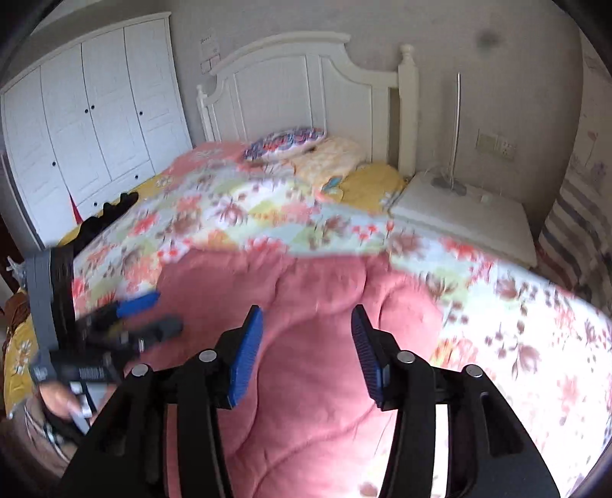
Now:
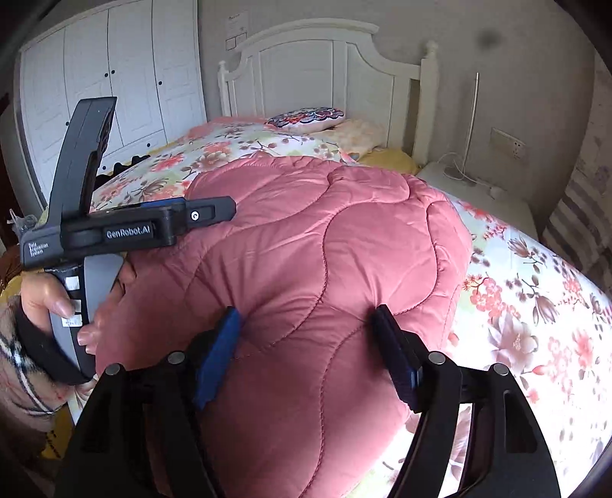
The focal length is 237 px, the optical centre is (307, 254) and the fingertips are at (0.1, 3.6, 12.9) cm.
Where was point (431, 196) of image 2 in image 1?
[389, 284]
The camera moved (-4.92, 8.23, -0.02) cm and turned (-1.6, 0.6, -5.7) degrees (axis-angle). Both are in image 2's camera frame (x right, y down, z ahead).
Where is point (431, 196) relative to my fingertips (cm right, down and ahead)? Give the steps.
Match in image 1: (389, 284)
Lens distortion: too large to triangulate
Estimated depth ≈ 19.2 cm
Right of the camera ≈ 11.4 cm
Down from the camera ≈ -5.3 cm
Offset = (right, down, depth) - fingertips = (11.4, -5.3, 19.2) - (0.1, 3.6, 12.9) = (11.3, -8.9, 6.3) cm
Between the fingers? no
